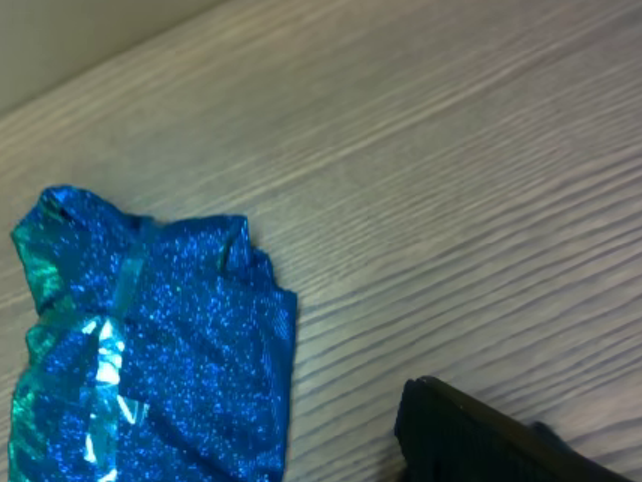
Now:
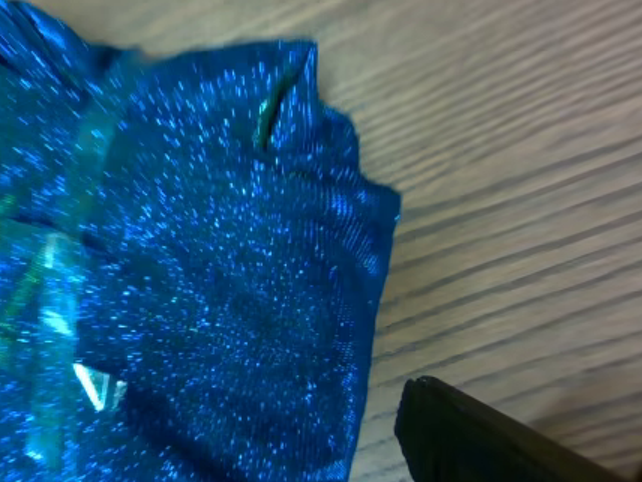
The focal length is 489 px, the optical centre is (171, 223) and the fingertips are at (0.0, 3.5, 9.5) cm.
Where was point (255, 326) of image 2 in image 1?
[222, 368]
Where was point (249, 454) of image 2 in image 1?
[220, 448]
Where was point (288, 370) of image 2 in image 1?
[242, 394]
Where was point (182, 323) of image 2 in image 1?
[181, 367]
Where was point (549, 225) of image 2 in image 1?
[383, 313]
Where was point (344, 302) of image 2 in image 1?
[269, 352]
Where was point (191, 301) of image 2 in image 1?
[186, 353]
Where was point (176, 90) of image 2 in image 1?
[176, 241]
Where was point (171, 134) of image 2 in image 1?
[174, 263]
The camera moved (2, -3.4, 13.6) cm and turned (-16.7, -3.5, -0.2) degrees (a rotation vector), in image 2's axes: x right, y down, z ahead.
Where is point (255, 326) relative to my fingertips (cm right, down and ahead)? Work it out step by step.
Same point in image 1: (222, 368)
Lens distortion: small
Corrected for the turn = (222, 368) rotated by (16.7, 3.5, 0.2) degrees = (250, 222)
Disparity in y = 222 - 326 = -104 px
Pixels from centre = 222 - 223 = -1 px
Depth = (focal length × move down - pixels from centre × move ahead) / disparity = (489 × (-3.4) - (-1) × 13.6) / (-104) = (-1662.6 - (-13.6)) / (-104) = -1649 / (-104) = 15.9 cm
Right of the camera = (x - centre x) × depth / focal length = (255 - 171) × 15.9 / 489 = 2.7 cm
Down from the camera = (y - centre y) × depth / focal length = (326 - 223) × 15.9 / 489 = 3.3 cm
Offset = (right, down, depth) - fingertips = (2.7, 3.3, 15.9) - (0.0, 3.5, 9.5) = (2.7, -0.2, 6.4) cm
Between the fingers? no
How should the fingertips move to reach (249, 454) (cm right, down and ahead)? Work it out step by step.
Same point in image 1: (220, 448)
Lens distortion: small
Corrected for the turn = (220, 448) rotated by (16.7, 3.5, 0.2) degrees = (245, 293)
Disparity in y = 293 - 454 = -161 px
Pixels from centre = 293 - 223 = 70 px
Depth = (focal length × move down - pixels from centre × move ahead) / disparity = (489 × (-3.4) - 70 × 13.6) / (-161) = (-1662.6 - 952) / (-161) = -2614.6 / (-161) = 16.2 cm
Right of the camera = (x - centre x) × depth / focal length = (249 - 171) × 16.2 / 489 = 2.6 cm
Down from the camera = (y - centre y) × depth / focal length = (454 - 223) × 16.2 / 489 = 7.7 cm
Offset = (right, down, depth) - fingertips = (2.6, 7.7, 16.2) - (0.0, 3.5, 9.5) = (2.6, 4.2, 6.7) cm
Between the fingers? no
